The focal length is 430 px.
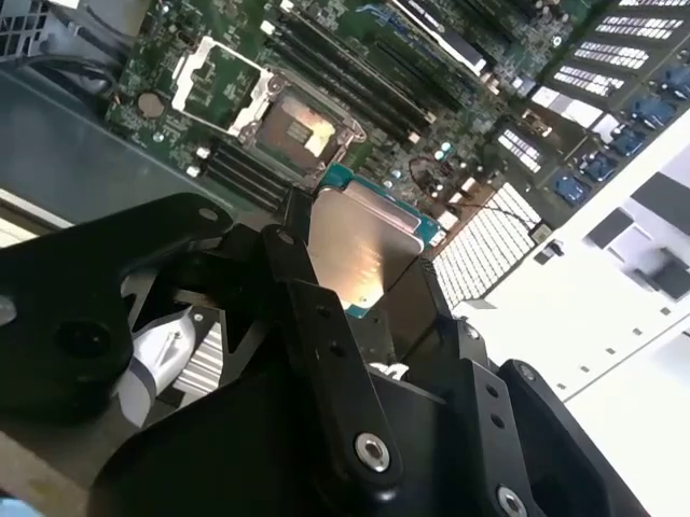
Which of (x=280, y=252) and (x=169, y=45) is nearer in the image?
(x=280, y=252)

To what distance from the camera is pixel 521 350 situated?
545mm

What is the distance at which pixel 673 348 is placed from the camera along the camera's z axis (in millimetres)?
557

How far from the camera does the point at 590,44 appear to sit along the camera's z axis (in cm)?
31.8

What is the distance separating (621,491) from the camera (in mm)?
84

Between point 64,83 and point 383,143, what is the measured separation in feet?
0.924

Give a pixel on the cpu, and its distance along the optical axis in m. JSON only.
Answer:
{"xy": [361, 242], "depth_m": 0.146}

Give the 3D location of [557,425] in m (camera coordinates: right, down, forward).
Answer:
(0.048, 0.038, 0.095)

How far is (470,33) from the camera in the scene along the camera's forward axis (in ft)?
1.091

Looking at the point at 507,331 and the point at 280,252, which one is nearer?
the point at 280,252

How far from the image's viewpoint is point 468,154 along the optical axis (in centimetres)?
38.3

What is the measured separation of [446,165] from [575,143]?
0.119 m

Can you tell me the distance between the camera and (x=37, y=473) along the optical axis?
54 mm

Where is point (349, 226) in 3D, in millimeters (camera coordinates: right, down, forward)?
(2, -10, 143)

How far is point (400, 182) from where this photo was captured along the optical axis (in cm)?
39.5

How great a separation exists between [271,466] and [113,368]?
0.027 meters

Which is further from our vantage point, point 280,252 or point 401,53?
point 401,53
